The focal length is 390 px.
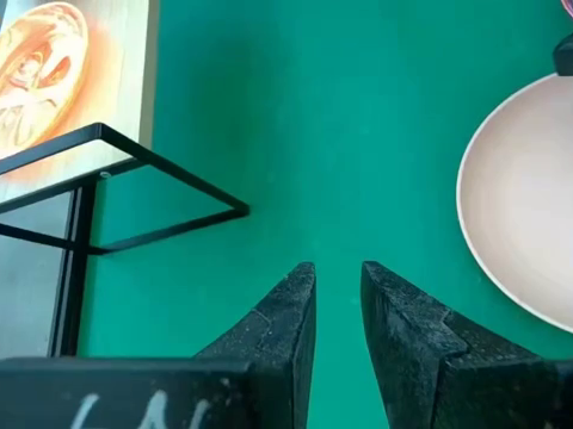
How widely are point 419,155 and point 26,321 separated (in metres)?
1.874

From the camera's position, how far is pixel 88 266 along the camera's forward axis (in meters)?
0.463

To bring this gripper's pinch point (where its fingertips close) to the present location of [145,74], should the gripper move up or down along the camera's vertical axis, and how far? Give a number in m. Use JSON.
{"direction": "up", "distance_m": 0.122}

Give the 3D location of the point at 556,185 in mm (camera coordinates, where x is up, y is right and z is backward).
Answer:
(22, 199, -273)

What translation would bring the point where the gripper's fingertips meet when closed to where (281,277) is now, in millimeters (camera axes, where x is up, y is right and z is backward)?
(-37, -20, -245)

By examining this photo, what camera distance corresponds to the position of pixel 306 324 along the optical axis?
74mm

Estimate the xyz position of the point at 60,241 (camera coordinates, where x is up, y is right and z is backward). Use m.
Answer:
(-0.030, -0.249, -0.437)

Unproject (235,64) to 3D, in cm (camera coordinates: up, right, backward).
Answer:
(18.0, -6.0, -46.8)

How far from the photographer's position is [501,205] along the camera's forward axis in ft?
0.946

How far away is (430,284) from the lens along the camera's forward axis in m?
0.296

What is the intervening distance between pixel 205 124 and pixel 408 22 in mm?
245

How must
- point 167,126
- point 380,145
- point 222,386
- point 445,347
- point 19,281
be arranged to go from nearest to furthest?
point 222,386, point 445,347, point 380,145, point 167,126, point 19,281

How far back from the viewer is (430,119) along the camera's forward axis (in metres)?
0.339

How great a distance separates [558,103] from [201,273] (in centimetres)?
34.2

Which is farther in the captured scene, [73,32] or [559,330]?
[73,32]

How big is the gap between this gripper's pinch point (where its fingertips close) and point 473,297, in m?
0.215

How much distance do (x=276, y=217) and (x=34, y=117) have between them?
21.3cm

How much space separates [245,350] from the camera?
6.1 cm

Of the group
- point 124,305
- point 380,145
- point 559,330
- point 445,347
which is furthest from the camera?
point 124,305

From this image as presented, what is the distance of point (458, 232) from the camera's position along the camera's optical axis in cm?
29.9

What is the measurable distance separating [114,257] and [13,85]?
199 millimetres

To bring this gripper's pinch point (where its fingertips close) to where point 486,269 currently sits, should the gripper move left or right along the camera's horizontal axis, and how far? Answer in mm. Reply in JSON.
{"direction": "right", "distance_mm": 125}

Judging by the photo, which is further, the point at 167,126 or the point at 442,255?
the point at 167,126

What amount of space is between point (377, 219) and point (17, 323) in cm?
189.4

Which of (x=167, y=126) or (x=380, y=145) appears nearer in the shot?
(x=380, y=145)

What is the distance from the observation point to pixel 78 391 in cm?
3.6

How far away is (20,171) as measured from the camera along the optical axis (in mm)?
307
